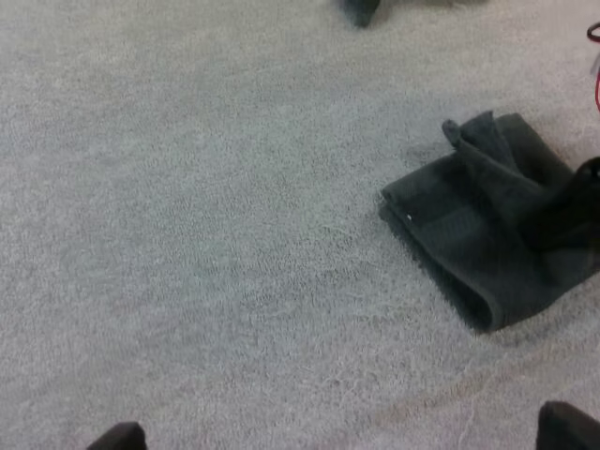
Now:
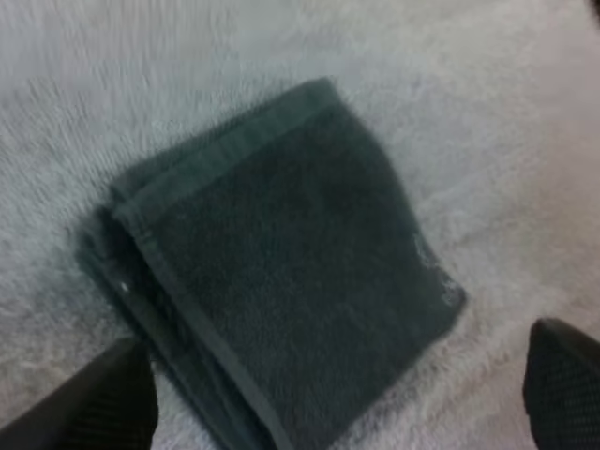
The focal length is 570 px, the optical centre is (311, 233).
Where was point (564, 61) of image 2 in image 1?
out of view
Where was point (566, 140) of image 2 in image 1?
out of view
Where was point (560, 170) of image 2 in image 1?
out of view
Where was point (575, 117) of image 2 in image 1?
out of view
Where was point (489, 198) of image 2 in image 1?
out of view
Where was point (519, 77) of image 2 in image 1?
out of view
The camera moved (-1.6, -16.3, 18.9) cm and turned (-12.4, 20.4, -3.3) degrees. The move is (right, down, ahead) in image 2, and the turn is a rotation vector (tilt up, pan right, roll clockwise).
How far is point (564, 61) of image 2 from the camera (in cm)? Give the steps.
In image 1: out of view, so can't triangulate
Depth by eye: about 46.0 cm
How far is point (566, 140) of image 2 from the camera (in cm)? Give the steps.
In image 1: out of view, so can't triangulate
Depth by eye: about 43.3 cm
